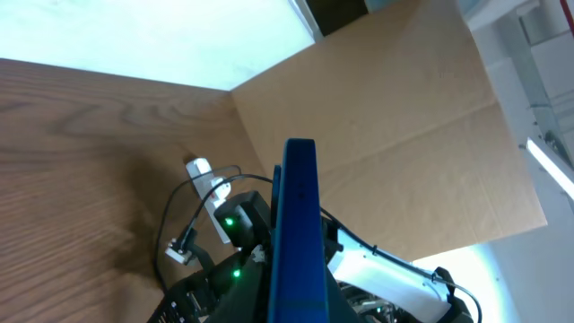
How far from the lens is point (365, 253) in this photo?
1.354 feet

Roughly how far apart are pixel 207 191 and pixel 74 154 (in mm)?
268

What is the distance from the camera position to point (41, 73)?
1.420 feet

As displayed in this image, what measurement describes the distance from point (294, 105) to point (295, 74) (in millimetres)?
105

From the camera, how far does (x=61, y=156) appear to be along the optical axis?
410mm

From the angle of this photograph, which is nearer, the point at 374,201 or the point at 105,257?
the point at 105,257

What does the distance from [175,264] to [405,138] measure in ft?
2.489

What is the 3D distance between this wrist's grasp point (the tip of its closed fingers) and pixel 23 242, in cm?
38.9

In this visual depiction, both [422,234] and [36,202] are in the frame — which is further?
[422,234]

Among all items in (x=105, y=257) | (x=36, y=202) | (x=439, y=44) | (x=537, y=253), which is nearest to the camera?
(x=36, y=202)

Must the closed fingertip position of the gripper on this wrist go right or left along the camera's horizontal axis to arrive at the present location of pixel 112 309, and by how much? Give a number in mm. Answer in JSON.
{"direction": "left", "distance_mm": 238}

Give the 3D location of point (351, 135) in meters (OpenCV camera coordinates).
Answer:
(0.208, -0.087, 0.982)

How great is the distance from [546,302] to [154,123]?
4120 millimetres

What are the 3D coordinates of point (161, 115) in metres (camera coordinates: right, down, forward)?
(-0.290, -0.106, 0.661)

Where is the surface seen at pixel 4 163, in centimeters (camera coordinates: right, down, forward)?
(-34.0, 0.2, 34.5)

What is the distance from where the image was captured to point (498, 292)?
3.131 m

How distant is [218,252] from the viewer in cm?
64.8

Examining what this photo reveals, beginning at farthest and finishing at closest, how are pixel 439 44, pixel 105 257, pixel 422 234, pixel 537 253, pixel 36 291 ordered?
pixel 537 253, pixel 422 234, pixel 439 44, pixel 105 257, pixel 36 291

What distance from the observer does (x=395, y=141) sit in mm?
948

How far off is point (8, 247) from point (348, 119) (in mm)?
860

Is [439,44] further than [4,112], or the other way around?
[439,44]

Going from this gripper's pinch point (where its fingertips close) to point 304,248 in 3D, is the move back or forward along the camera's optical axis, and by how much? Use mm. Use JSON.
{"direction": "back", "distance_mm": 36}

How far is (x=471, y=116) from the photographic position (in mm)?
870

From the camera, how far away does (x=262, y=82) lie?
1029 mm

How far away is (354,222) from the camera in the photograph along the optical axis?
40.81 inches

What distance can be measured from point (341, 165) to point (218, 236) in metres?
0.508

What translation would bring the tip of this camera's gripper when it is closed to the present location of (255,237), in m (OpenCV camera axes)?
(-0.048, 0.074, 0.319)
